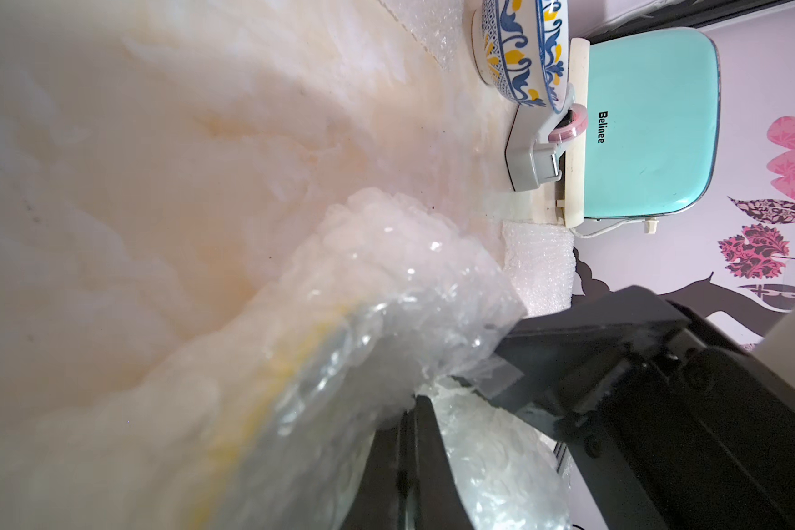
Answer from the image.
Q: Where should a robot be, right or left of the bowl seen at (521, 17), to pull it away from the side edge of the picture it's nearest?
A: left
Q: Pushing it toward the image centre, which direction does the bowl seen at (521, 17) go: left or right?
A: left
